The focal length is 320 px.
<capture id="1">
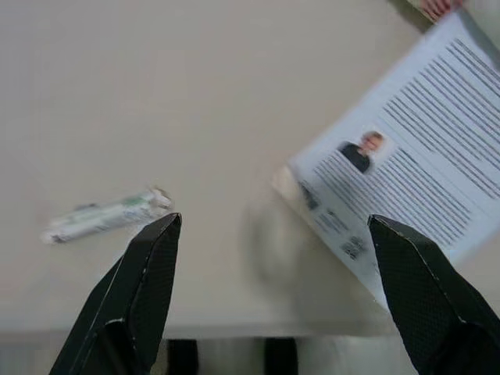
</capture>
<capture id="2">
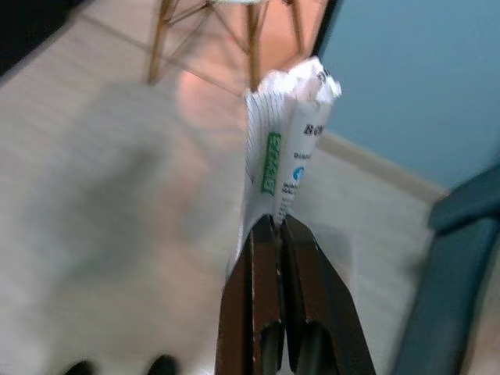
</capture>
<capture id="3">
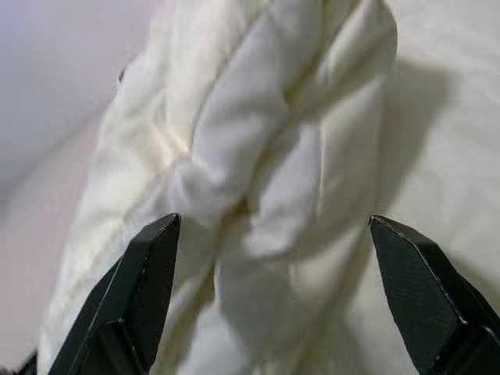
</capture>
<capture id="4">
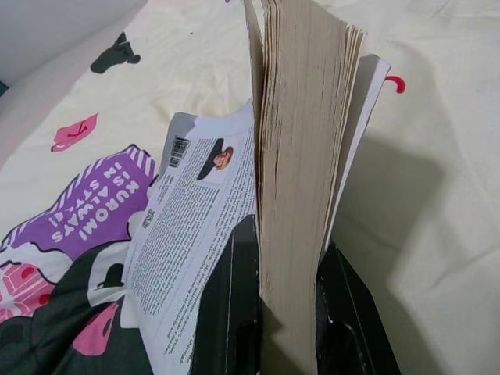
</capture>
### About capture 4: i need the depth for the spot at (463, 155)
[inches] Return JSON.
{"value_in": 5.2}

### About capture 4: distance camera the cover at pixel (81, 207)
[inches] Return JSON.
{"value_in": 10.2}

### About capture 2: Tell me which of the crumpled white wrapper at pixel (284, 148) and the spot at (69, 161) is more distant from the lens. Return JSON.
{"value": "spot at (69, 161)"}

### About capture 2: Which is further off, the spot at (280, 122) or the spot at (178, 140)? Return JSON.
{"value": "spot at (178, 140)"}

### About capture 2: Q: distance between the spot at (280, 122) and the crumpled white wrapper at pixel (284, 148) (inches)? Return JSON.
{"value_in": 0.3}

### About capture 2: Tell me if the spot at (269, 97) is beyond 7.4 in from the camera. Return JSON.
{"value": false}

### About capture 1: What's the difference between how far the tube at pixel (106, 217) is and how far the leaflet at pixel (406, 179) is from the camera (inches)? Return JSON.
{"value_in": 2.5}

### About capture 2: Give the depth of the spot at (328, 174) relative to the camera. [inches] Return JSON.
{"value_in": 32.7}

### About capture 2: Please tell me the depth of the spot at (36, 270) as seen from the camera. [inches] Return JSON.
{"value_in": 29.9}

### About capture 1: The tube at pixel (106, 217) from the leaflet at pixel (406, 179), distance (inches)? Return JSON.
{"value_in": 10.8}

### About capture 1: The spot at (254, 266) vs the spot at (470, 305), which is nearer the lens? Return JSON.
{"value": "spot at (470, 305)"}

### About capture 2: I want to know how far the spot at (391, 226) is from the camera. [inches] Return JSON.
{"value_in": 31.1}

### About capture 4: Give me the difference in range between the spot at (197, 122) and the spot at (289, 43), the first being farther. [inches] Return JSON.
{"value_in": 5.5}

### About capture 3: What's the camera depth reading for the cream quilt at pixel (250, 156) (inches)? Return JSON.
{"value_in": 4.2}

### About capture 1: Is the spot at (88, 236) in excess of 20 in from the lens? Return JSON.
{"value": false}

